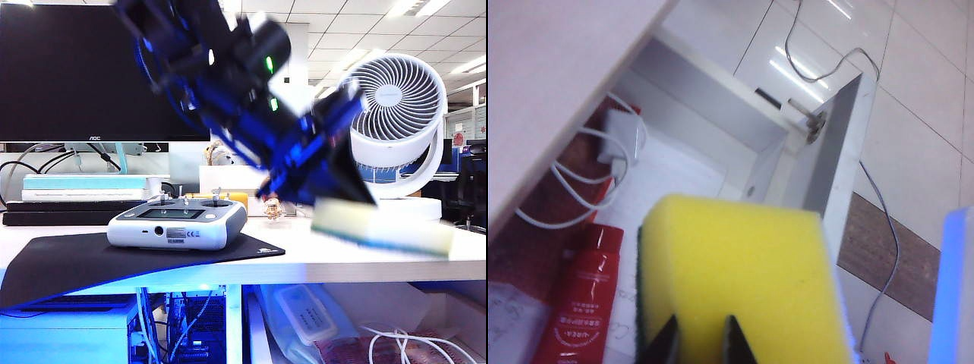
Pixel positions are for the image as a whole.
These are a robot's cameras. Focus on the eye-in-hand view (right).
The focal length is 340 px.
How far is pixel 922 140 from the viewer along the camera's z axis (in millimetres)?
1611

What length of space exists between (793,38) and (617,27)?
1361 millimetres

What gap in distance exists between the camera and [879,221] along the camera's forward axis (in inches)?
51.93

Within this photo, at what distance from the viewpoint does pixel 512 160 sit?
0.15 metres

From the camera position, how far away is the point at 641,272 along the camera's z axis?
0.366ft

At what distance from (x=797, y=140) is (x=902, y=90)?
1533mm

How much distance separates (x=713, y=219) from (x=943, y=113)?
2.00 meters

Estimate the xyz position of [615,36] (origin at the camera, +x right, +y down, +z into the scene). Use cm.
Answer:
(-6.9, -8.2, 19.4)

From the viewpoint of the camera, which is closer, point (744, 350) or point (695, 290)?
point (744, 350)

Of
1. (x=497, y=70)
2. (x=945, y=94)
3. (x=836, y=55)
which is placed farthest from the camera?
(x=945, y=94)

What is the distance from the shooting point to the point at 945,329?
0.873 ft

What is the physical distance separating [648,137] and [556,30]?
0.19m

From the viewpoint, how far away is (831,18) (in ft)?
5.20

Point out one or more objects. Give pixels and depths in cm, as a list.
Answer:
- white charger [623,136]: 32.7 cm
- open drawer [833,159]: 30.1 cm
- sponge [746,281]: 11.0 cm
- red tube [582,300]: 27.5 cm

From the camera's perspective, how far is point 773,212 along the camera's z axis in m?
0.13

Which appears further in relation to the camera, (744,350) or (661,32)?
(661,32)

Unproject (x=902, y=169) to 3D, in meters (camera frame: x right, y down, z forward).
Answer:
(0.703, -0.058, 1.479)

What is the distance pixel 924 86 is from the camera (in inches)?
69.67
